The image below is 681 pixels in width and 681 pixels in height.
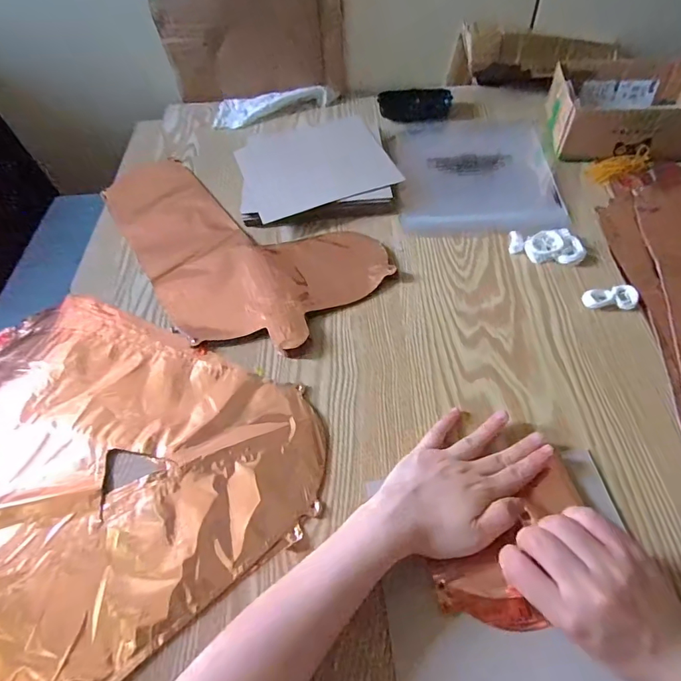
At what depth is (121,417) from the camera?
424 millimetres

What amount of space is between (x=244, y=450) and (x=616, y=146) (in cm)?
59.5

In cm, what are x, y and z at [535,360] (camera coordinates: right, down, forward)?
(19.4, 1.9, 42.5)

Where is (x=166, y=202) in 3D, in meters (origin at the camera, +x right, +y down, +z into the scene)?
(-0.243, -0.193, 0.599)

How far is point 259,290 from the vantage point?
1.605 ft

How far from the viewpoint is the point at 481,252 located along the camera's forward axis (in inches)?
19.93

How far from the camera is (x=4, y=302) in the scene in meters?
0.580

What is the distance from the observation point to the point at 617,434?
37.9 centimetres

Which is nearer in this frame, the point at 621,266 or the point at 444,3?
the point at 621,266

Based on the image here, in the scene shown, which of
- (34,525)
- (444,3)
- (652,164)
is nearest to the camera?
(34,525)

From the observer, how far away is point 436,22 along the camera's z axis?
675 millimetres

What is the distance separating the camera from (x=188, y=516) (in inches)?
14.28

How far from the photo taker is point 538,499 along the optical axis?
349mm

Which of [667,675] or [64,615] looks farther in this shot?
[64,615]

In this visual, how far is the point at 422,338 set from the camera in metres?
0.451

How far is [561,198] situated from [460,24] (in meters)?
0.355

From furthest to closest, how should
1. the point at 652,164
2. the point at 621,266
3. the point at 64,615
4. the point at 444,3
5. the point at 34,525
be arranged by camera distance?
1. the point at 444,3
2. the point at 652,164
3. the point at 621,266
4. the point at 34,525
5. the point at 64,615

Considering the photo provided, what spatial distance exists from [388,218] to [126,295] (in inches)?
13.22

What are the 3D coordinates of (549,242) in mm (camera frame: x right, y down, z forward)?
(240, -113, 493)

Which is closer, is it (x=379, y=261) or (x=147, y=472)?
(x=147, y=472)

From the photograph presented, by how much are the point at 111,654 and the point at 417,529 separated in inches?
9.50

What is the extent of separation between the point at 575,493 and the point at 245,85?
0.774 metres

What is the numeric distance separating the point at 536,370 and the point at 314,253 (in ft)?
0.925
